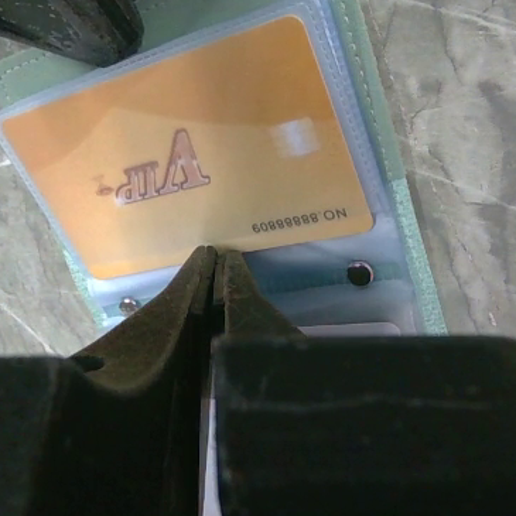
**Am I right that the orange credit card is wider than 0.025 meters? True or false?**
True

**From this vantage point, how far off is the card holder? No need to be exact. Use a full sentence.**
The card holder lies at roughly 0.14 meters from the camera.

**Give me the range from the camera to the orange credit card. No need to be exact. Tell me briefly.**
The depth at the orange credit card is 0.13 meters.

